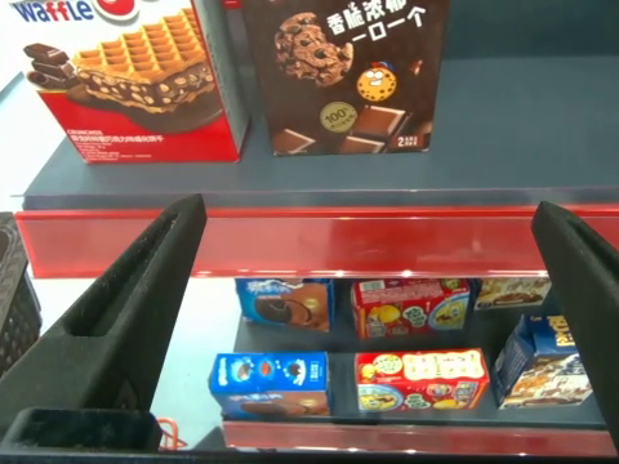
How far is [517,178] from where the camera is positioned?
206 mm

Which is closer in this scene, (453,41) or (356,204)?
(356,204)

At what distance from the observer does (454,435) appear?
471mm

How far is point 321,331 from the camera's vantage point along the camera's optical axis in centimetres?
55.1

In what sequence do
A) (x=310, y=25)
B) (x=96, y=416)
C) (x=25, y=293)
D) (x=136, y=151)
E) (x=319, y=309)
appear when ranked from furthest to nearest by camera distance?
(x=319, y=309)
(x=25, y=293)
(x=136, y=151)
(x=310, y=25)
(x=96, y=416)

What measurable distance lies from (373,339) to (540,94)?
36.9 centimetres

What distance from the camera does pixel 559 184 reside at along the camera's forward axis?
20.1 centimetres

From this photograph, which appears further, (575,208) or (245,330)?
(245,330)

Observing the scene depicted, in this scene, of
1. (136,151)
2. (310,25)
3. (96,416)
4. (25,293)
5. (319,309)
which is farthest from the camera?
(319,309)

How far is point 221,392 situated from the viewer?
44.9 cm

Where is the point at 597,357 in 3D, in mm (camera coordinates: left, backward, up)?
(-65, -90, -28)

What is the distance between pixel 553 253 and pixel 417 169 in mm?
111

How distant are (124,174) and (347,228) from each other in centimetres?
11.8

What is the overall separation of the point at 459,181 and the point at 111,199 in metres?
0.173

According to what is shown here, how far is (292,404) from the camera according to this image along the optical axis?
459mm

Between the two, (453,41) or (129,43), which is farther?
(453,41)

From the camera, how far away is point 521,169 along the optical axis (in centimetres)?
21.0

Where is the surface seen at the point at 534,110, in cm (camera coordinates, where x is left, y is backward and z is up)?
(-13.2, -24.0, 7.2)

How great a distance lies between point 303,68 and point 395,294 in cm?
34.8

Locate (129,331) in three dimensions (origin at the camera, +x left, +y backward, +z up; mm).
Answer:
(34, -82, -19)

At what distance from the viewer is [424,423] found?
471 millimetres

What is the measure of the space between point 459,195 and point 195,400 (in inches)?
18.25

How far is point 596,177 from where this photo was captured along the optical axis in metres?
0.203
